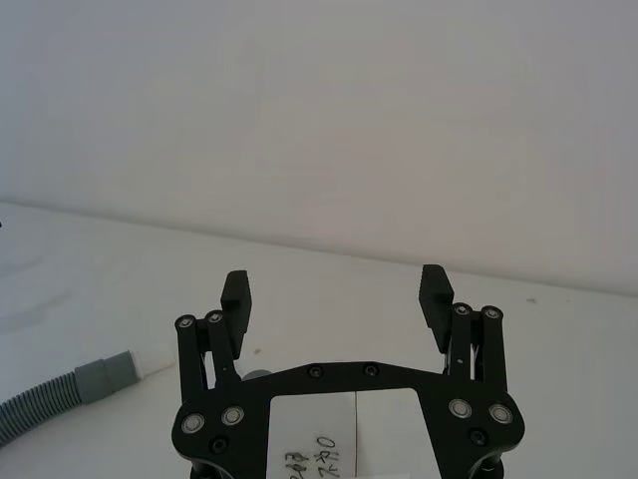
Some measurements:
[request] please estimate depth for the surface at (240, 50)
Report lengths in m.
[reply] 0.422m.
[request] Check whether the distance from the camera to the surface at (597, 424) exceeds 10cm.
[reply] Yes.
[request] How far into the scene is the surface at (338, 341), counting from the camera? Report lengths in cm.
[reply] 37.2cm.
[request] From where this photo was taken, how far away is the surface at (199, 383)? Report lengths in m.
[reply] 0.124m.
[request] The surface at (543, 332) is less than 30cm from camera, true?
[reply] No.
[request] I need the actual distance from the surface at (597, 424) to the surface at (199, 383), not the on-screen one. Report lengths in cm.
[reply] 32.9cm.
